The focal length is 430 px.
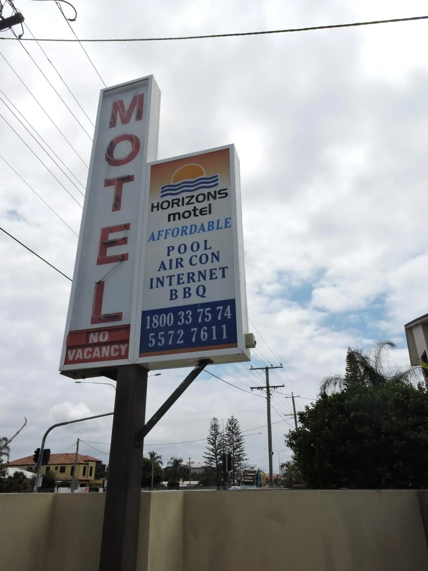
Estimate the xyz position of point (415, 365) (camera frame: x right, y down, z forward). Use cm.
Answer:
(1166, 462, 2472)

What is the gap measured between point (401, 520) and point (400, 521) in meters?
0.01

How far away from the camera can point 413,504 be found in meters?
5.64

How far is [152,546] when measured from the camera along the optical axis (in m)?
5.17

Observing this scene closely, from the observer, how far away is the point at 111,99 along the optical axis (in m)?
8.81

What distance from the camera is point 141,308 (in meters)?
6.39

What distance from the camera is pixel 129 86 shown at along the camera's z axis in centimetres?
879

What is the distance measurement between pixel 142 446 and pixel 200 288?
2305mm

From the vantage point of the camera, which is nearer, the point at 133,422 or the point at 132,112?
the point at 133,422

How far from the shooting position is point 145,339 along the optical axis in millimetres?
6113

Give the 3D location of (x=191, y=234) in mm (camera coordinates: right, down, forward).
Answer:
(-353, -813, 6770)

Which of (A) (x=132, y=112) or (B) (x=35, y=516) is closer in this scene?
(B) (x=35, y=516)

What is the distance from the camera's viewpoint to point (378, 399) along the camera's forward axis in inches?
589

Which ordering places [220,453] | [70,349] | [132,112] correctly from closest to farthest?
[70,349] < [132,112] < [220,453]

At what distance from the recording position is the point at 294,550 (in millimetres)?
5418

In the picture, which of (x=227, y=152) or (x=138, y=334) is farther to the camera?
(x=227, y=152)

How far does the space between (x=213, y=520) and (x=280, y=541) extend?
0.91 m

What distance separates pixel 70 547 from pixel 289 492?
2917 mm

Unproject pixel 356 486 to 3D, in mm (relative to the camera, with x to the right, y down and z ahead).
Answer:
(4763, 6731, 14344)

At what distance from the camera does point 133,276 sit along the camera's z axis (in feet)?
21.9

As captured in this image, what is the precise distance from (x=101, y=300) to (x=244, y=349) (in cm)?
246

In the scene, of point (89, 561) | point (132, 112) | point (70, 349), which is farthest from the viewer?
point (132, 112)

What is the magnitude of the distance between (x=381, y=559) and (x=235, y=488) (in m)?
33.8
